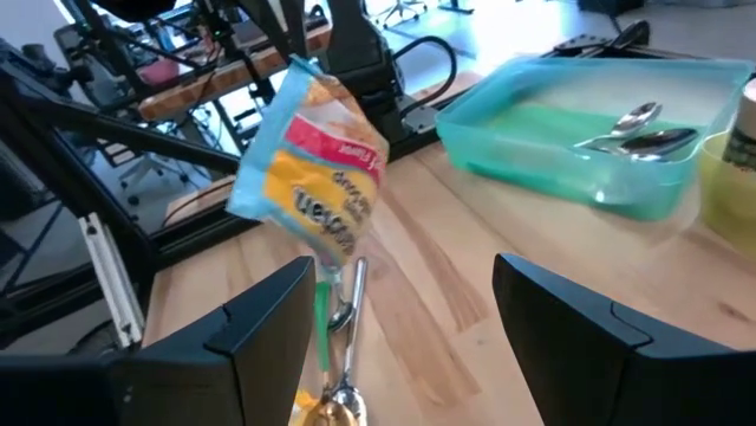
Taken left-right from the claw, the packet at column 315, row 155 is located 44 millimeters left.
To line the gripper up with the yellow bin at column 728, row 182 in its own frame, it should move 242 millimeters right and 22 millimeters down.
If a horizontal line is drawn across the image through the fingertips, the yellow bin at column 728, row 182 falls above it.
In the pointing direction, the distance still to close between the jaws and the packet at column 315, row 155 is 111 millimeters.
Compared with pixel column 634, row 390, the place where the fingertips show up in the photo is higher.
